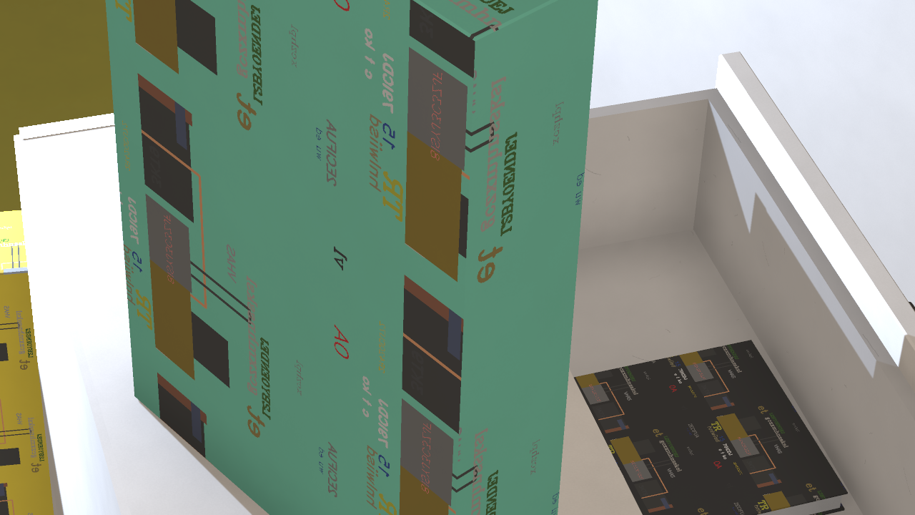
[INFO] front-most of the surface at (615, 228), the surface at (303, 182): the surface at (303, 182)
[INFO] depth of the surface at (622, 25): 1.74 m
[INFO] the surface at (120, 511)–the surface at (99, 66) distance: 2.25 m
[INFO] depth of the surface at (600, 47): 1.77 m
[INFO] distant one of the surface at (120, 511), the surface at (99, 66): the surface at (99, 66)
